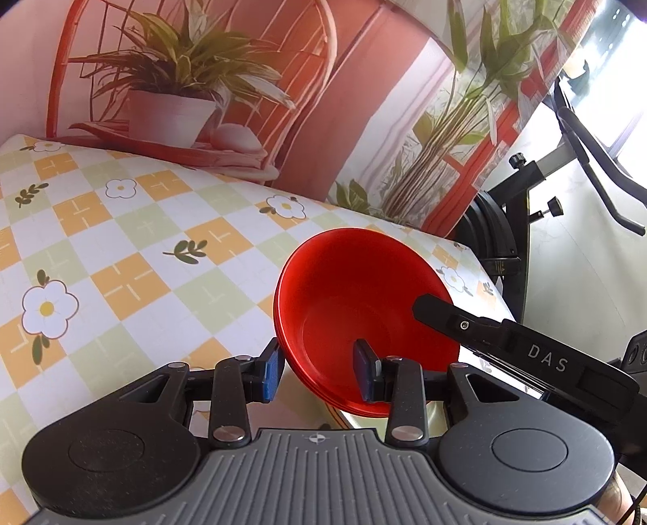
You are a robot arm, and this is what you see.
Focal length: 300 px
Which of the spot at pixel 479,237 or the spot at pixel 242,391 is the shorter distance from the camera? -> Between the spot at pixel 479,237 and the spot at pixel 242,391, the one that comes first in depth is the spot at pixel 242,391.
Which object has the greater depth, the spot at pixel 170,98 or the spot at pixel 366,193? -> Measured from the camera, the farther of the spot at pixel 170,98 and the spot at pixel 366,193 is the spot at pixel 366,193.
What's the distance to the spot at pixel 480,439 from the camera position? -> Seen from the camera, the spot at pixel 480,439 lies at a depth of 53 mm.
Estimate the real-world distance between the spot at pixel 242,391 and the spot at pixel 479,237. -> A straight line from the spot at pixel 242,391 to the spot at pixel 479,237 would be 884 mm long.
